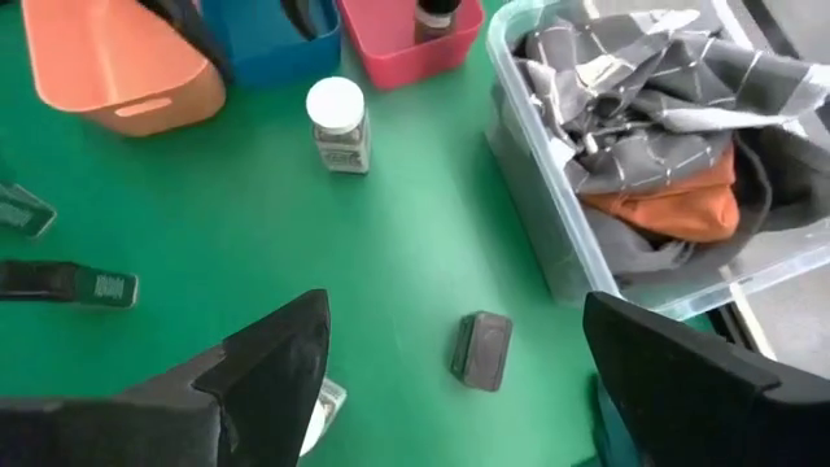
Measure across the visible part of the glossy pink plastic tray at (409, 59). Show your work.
Real span ~ 12.3 cm
Edges: (353, 45), (472, 45)
Apparent span = 472 - 353 = 119 px
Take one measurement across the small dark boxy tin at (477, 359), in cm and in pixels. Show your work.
Real span ~ 5.8 cm
Edges: (472, 388), (488, 312)
Apparent span = sqrt((488 - 472)**2 + (388 - 312)**2) = 78 px
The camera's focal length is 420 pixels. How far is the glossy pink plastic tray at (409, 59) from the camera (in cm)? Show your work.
Distance = focal length * real span / apparent span = 420 * 12.3 / 119 = 43.4 cm
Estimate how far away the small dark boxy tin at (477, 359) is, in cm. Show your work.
Distance = focal length * real span / apparent span = 420 * 5.8 / 78 = 31.2 cm
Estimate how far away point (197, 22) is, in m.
0.228
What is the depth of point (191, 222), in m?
0.421
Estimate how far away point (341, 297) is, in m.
0.410
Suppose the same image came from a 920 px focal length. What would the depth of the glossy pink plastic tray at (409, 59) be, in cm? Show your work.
Distance = focal length * real span / apparent span = 920 * 12.3 / 119 = 95.1 cm
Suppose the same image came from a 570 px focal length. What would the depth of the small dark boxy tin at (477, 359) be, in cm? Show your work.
Distance = focal length * real span / apparent span = 570 * 5.8 / 78 = 42.4 cm
